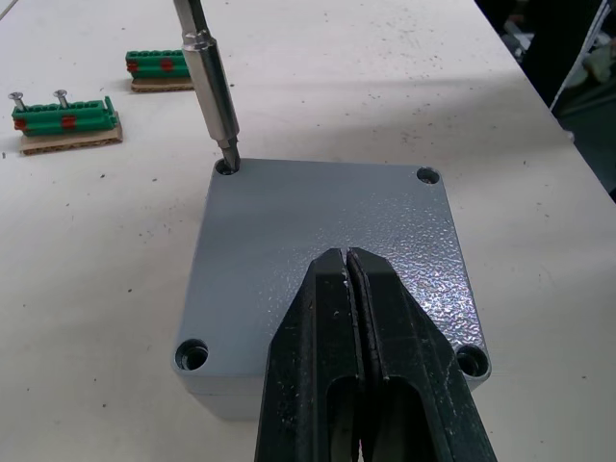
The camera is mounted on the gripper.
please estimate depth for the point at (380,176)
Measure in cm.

12.4 cm

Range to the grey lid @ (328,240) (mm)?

108 mm

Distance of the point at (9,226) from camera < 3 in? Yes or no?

No

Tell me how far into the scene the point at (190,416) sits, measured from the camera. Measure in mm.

126 mm

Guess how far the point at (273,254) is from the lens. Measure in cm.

10.4 cm

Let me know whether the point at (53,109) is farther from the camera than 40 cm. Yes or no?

No

